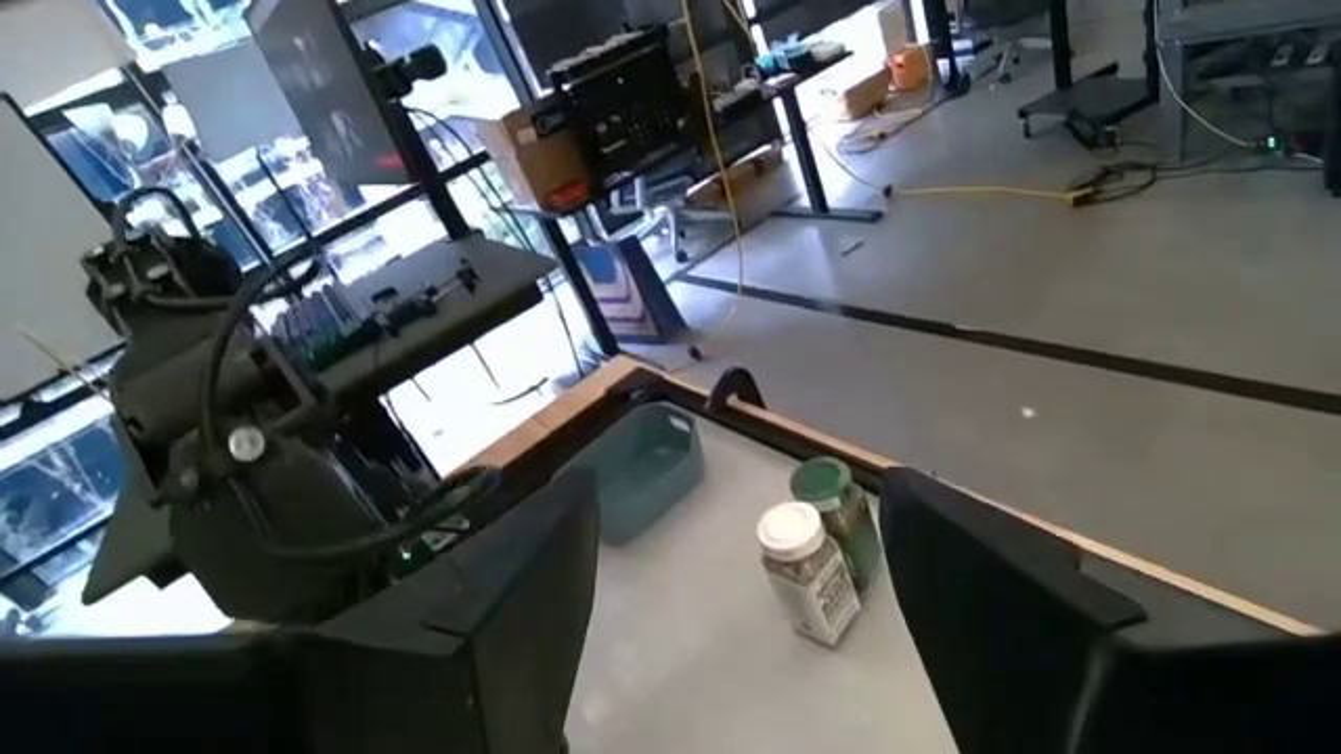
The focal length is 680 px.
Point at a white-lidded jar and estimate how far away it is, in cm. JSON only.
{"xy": [803, 556], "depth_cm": 45.4}
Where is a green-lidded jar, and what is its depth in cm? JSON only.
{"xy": [826, 489], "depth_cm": 49.2}
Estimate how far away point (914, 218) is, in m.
3.286
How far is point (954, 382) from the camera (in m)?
2.154
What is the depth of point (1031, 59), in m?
4.736
